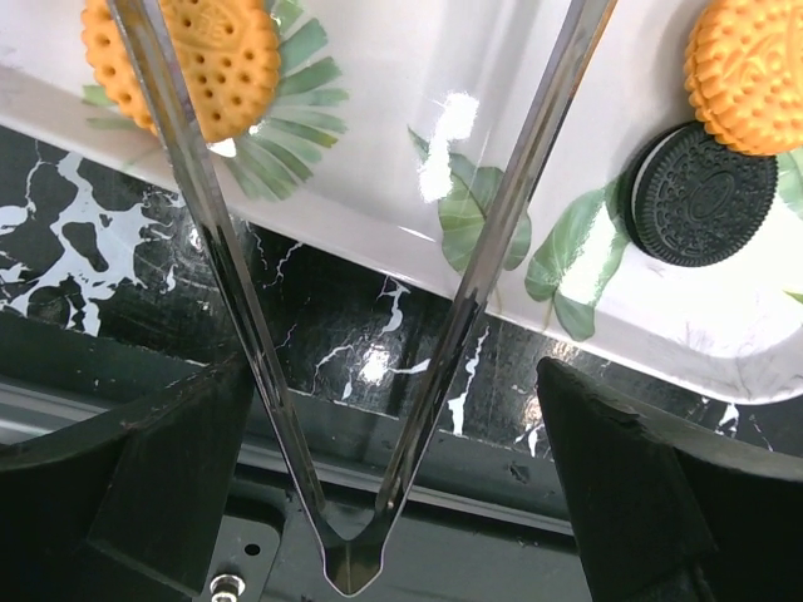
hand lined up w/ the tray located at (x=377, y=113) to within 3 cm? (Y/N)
N
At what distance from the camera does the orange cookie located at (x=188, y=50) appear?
12.4 cm
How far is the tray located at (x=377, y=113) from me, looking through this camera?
14.4 cm
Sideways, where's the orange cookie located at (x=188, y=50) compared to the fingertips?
5.3 cm left
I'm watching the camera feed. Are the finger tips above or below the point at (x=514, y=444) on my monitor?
above
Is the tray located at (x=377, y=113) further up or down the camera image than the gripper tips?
up
